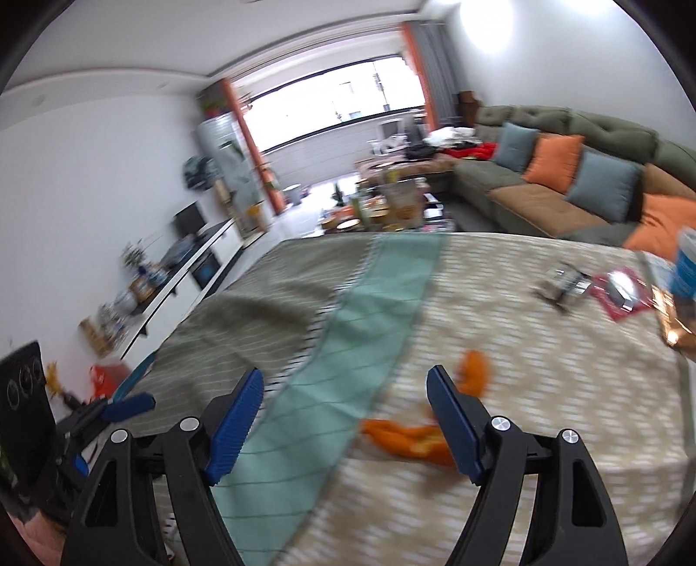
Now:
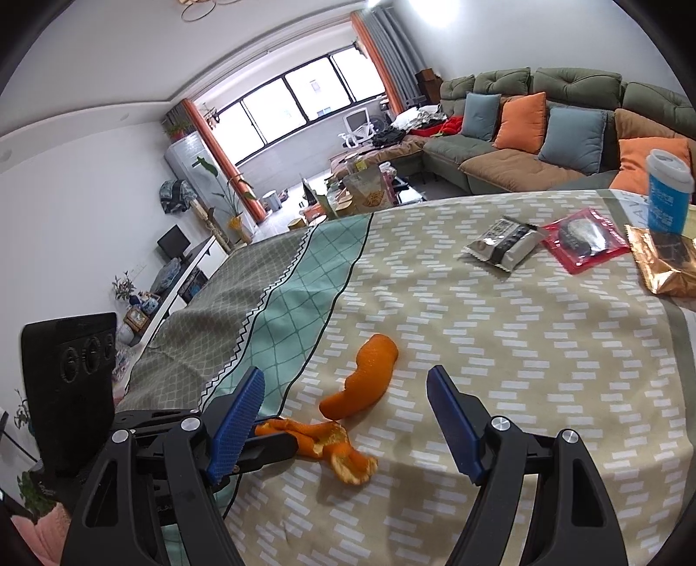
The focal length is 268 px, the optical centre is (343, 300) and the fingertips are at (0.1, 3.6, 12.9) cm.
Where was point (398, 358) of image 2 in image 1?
[489, 373]
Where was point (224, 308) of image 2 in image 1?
[287, 300]
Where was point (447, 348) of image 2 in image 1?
[525, 367]
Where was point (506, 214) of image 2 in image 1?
[564, 260]
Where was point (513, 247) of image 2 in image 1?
[571, 291]
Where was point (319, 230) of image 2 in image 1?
[388, 239]
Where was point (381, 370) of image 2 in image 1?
[479, 382]
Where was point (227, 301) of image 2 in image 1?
[288, 293]
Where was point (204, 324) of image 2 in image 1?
[261, 312]
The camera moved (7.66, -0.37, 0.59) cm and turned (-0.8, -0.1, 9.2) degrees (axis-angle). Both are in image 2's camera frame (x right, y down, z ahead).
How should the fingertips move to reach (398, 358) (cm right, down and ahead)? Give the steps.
Same point in image 1: (489, 373)
Lens distortion: too large to triangulate
Depth by eye ~ 16.3 cm
Right of the camera = (x - centre x) * depth / focal length = (398 - 343) * 16.3 / 268 = 3.3 cm
Down from the camera = (y - centre y) * depth / focal length = (358 - 300) * 16.3 / 268 = 3.5 cm
Offset = (right, down, depth) - fingertips = (3.3, 3.5, 16.3) - (0.1, 3.6, 12.9) = (3.2, -0.1, 3.4) cm
Is that point where the fingertips would close? no
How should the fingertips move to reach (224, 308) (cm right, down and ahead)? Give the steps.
Same point in image 1: (287, 300)
Lens distortion: too large to triangulate
Depth by eye ~ 28.6 cm
Right of the camera ~ -13.7 cm
Down from the camera ~ 0.9 cm
Offset = (right, down, depth) - fingertips = (-13.7, 0.9, 28.6) - (0.1, 3.6, 12.9) = (-13.8, -2.7, 15.7) cm
Is that point where the fingertips would close? no
